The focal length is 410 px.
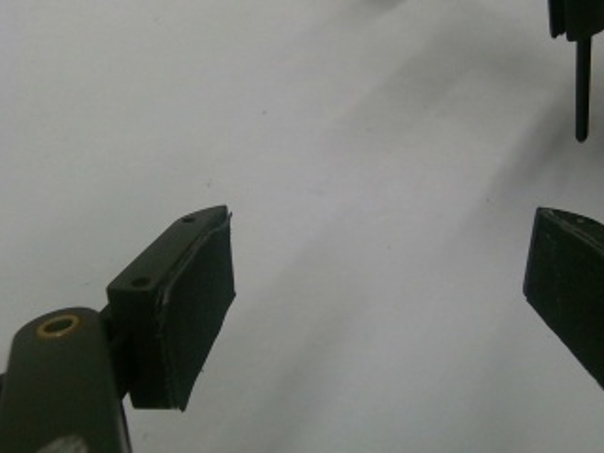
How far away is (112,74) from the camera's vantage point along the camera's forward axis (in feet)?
0.813

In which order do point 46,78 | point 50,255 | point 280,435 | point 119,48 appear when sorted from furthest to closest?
1. point 119,48
2. point 46,78
3. point 50,255
4. point 280,435

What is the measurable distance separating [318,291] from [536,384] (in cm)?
10.5

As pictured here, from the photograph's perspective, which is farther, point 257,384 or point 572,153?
point 572,153

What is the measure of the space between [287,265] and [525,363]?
11.6 cm

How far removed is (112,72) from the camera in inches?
9.80

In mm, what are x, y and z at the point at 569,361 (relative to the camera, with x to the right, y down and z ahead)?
(123, 62, 177)

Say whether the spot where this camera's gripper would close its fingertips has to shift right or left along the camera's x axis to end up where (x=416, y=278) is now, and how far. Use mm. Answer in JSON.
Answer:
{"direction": "right", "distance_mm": 36}

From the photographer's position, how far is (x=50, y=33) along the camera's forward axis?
10.31 inches

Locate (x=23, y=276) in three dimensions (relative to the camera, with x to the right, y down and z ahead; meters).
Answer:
(-0.113, 0.021, 0.177)

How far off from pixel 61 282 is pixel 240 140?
0.361ft

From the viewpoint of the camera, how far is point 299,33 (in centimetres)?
29.1

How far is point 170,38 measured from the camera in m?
0.272

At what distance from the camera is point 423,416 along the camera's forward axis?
160 mm

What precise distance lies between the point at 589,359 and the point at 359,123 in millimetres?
199

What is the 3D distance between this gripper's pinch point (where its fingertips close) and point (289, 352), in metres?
0.081

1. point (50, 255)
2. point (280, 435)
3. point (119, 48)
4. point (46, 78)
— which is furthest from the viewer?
point (119, 48)

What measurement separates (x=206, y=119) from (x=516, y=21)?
28.0cm

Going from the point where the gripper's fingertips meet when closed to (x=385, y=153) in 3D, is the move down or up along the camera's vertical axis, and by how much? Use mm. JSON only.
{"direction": "up", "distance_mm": 44}

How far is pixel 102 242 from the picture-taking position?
0.189 meters

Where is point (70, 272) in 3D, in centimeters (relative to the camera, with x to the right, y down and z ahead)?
(-9.6, 1.9, 18.0)

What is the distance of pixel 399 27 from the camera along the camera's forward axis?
0.310m

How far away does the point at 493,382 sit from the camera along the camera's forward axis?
169 millimetres

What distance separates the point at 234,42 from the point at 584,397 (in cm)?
28.2

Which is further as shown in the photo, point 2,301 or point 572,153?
point 572,153

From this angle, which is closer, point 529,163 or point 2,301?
point 2,301

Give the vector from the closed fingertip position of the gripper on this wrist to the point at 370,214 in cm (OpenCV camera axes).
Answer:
(1.6, -0.8, 10.1)
